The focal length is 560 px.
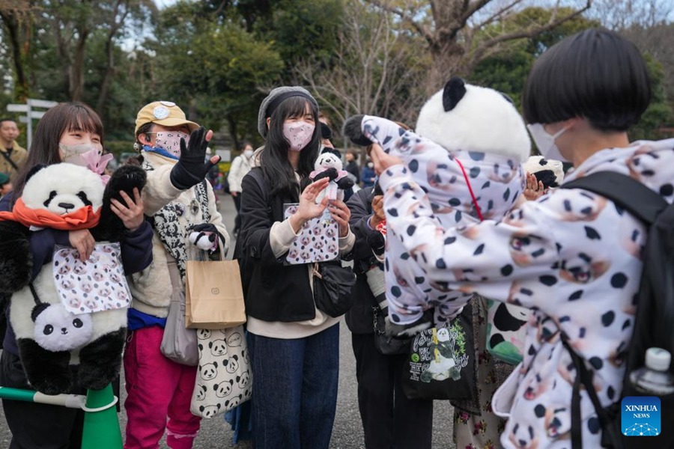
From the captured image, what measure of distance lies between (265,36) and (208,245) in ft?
61.2

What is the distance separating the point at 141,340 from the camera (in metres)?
2.48

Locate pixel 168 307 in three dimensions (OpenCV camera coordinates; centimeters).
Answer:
(-76, 38, 253)

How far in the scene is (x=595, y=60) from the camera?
122 cm

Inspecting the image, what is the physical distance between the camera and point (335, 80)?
47.4 feet

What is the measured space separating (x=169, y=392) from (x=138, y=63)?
105ft

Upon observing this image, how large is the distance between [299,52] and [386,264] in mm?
18665

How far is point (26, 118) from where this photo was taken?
12.3m

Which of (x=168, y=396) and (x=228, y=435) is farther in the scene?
(x=228, y=435)

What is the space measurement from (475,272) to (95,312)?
57.8 inches

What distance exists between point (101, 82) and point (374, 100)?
20061mm

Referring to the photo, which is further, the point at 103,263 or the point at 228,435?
the point at 228,435

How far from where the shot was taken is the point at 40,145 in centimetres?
222

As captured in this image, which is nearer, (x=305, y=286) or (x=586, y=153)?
(x=586, y=153)

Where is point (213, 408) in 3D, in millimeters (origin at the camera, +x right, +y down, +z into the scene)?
(-556, 824, 2492)

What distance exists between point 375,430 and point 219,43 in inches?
709

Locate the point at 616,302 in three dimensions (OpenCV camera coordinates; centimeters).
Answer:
(60, 17, 119)

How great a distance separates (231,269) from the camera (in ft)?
8.44

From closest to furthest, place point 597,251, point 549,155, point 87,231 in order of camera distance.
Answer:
point 597,251 → point 549,155 → point 87,231

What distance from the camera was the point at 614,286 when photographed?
1.19 meters

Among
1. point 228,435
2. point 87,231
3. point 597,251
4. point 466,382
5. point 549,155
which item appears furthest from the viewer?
point 228,435

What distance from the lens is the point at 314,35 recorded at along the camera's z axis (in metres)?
19.1

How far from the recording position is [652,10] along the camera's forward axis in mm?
23219
